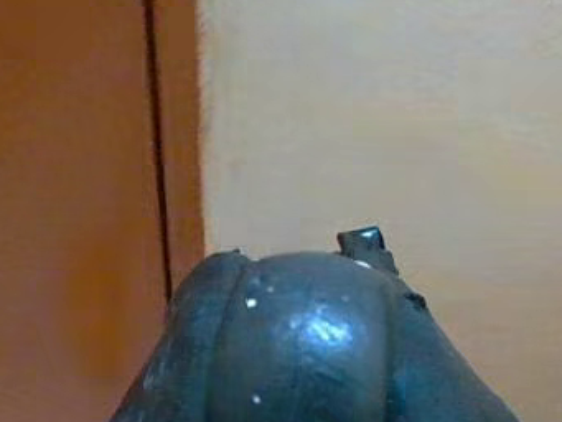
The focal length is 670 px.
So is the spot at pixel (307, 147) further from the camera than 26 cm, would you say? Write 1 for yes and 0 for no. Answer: 1
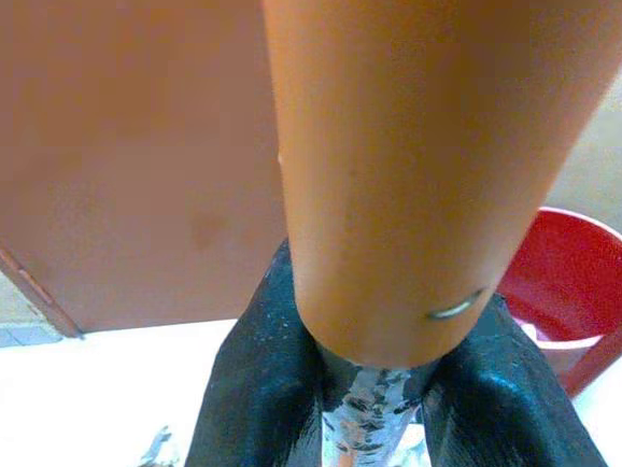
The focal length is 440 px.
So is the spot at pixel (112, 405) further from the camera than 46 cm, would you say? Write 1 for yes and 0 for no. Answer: 1
